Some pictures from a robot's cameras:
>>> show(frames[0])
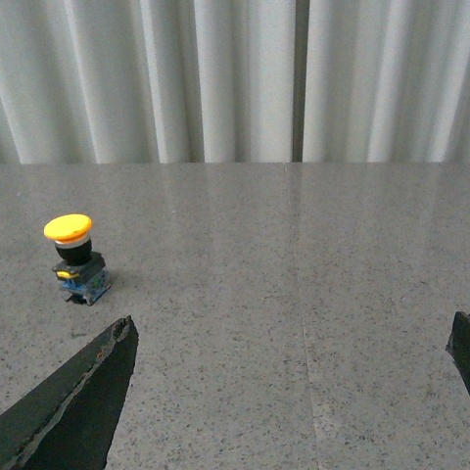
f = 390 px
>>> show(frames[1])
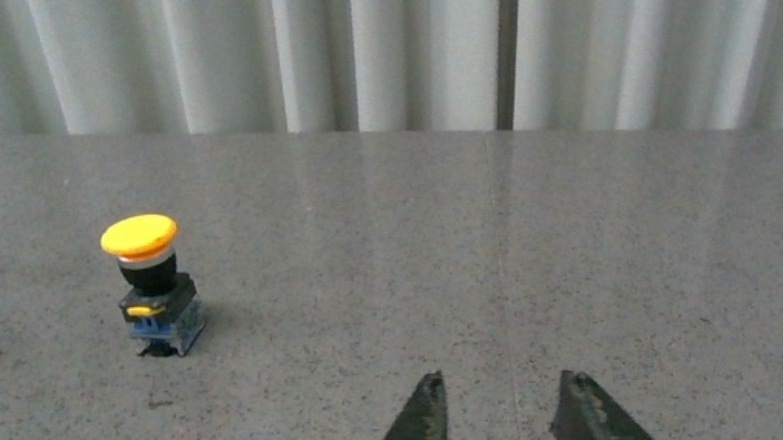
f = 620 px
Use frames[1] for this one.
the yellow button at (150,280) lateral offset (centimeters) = 16 left
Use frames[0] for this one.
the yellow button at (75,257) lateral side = left
